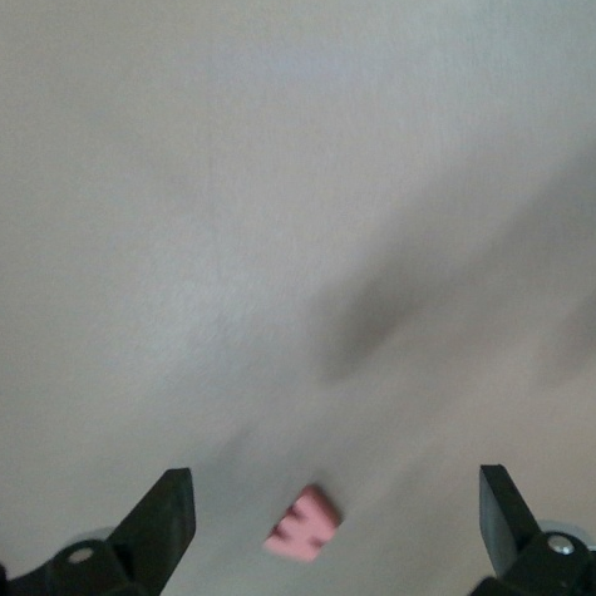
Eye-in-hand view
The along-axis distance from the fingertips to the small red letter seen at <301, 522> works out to 5.5 centimetres.
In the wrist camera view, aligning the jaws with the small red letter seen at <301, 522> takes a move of 2.0 centimetres left and 5.1 centimetres down.
